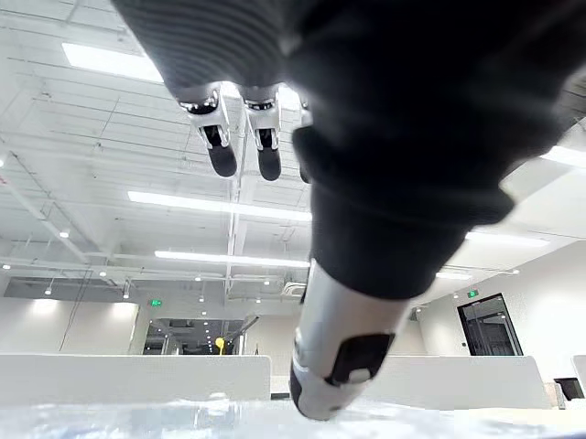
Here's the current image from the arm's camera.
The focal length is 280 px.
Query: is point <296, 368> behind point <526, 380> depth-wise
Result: no
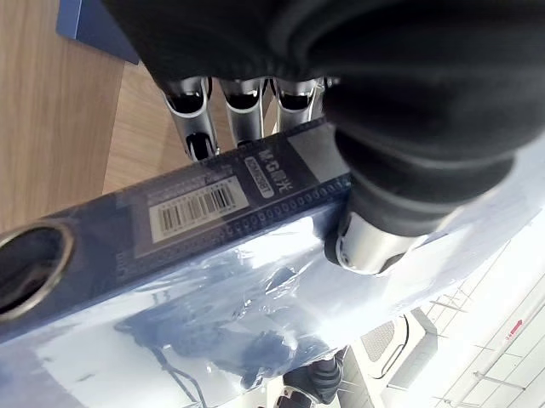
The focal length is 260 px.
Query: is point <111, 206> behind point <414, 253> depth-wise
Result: no
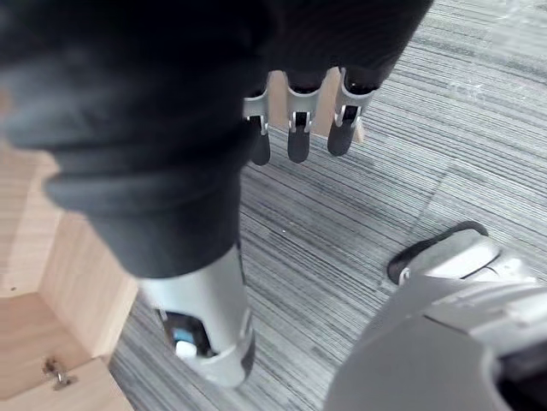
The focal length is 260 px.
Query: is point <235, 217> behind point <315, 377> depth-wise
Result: no
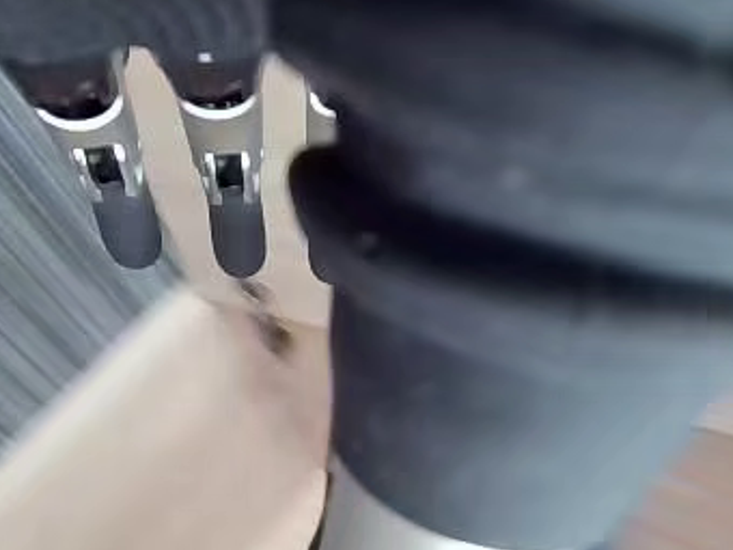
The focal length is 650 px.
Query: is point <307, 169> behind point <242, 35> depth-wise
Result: yes
